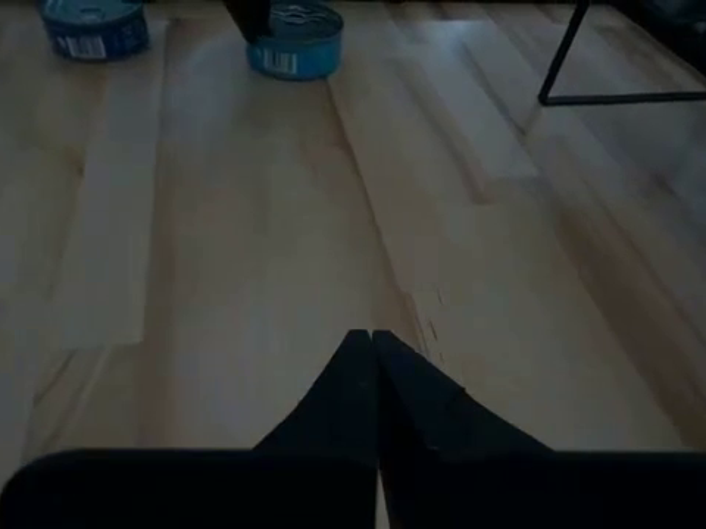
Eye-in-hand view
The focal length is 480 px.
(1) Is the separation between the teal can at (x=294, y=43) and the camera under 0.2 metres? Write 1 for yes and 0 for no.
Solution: 0
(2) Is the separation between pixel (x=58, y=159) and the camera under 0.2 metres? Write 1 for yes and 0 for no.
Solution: 0
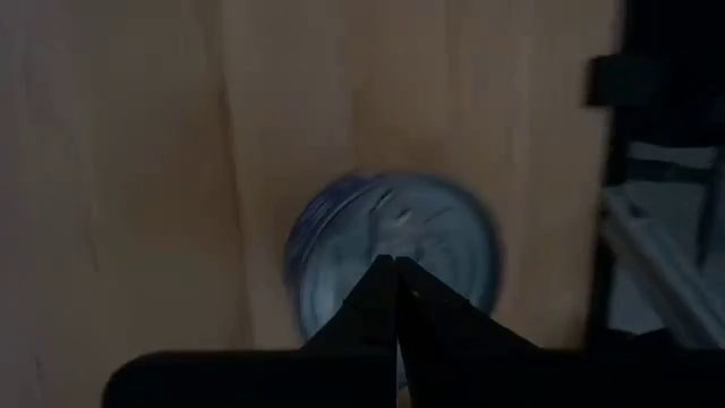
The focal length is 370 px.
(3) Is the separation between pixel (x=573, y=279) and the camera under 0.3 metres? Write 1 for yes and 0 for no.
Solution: 1
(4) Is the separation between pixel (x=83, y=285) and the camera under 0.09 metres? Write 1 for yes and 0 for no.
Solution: 0
